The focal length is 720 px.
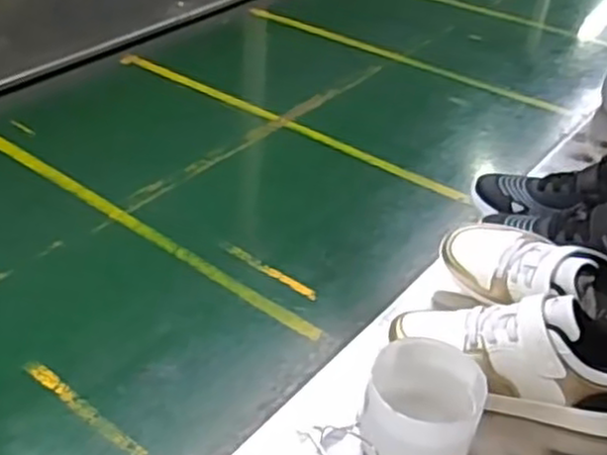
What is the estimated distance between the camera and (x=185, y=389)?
697 mm

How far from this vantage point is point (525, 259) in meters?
0.722

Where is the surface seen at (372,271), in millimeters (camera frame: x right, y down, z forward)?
(80, 53, 857)

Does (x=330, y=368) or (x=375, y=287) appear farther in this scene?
(x=375, y=287)

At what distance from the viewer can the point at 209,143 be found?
3.592 ft

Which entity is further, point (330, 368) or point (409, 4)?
point (409, 4)

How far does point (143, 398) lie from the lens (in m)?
0.682

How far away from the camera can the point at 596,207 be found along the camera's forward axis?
0.780 metres

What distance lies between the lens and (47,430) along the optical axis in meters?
0.640

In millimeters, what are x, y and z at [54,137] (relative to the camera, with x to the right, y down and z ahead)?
(-376, -135, 1074)

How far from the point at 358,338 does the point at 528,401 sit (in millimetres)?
171

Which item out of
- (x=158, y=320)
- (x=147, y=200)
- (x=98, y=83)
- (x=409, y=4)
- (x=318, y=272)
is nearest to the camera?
(x=158, y=320)

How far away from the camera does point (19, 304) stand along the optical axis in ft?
2.521

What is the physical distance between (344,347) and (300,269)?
0.154 meters

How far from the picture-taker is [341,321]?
78.4 cm

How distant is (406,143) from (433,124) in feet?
0.250

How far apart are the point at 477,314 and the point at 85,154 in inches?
24.78

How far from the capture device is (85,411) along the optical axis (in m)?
0.660

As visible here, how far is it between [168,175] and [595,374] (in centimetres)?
61.3

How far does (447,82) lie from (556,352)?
0.742 metres

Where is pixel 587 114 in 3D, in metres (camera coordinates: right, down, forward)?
(0.439, -0.174, 1.176)

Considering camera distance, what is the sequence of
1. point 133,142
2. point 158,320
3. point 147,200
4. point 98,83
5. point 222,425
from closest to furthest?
point 222,425 < point 158,320 < point 147,200 < point 133,142 < point 98,83

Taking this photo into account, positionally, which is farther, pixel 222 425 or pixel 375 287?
pixel 375 287
